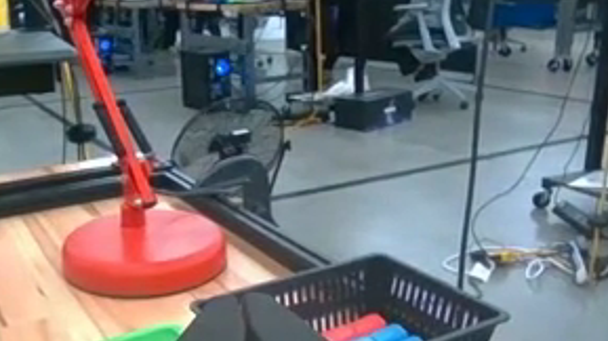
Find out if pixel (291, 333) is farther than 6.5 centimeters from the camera yes
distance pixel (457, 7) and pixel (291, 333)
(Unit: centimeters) 490.0 centimeters
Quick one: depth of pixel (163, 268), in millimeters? 553 millimeters
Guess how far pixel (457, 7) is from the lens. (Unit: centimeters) 476.8 centimeters
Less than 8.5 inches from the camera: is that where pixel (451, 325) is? no
